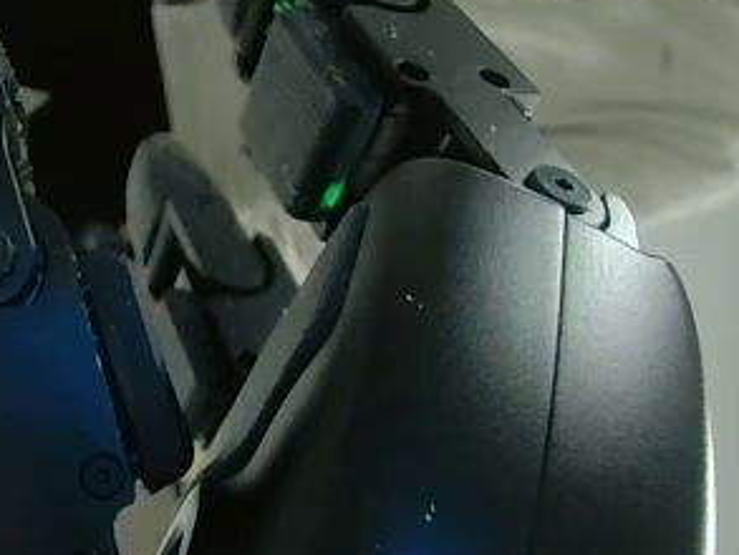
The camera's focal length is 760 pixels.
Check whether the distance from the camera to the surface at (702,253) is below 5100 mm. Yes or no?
yes

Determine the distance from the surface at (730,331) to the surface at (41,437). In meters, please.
~3.092 m

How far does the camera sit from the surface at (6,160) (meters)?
Roughly 0.071 m from the viewpoint.

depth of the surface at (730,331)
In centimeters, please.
Close to 291.1 cm.

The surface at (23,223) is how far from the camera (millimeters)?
Estimated at 70 mm.

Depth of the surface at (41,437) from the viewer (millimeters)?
The camera is 65 mm from the surface at (41,437).

